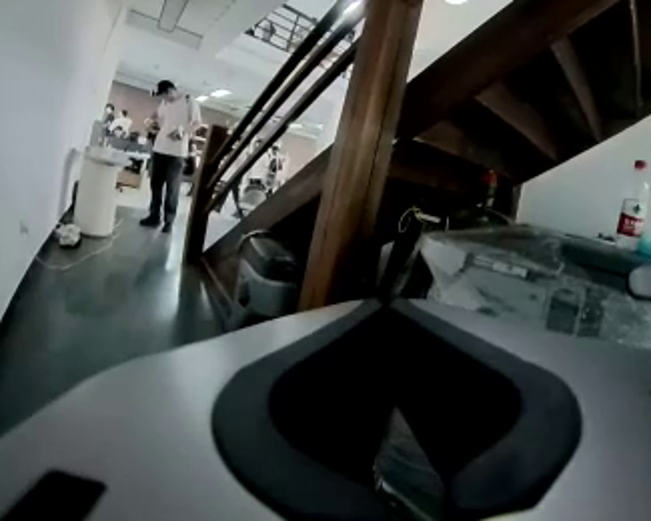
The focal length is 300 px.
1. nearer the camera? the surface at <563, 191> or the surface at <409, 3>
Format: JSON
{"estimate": "surface at <409, 3>"}
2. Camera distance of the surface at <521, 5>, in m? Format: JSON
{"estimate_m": 0.522}
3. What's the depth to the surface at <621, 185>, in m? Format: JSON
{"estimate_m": 1.176}
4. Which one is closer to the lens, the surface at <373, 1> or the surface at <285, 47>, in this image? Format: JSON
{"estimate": "surface at <373, 1>"}
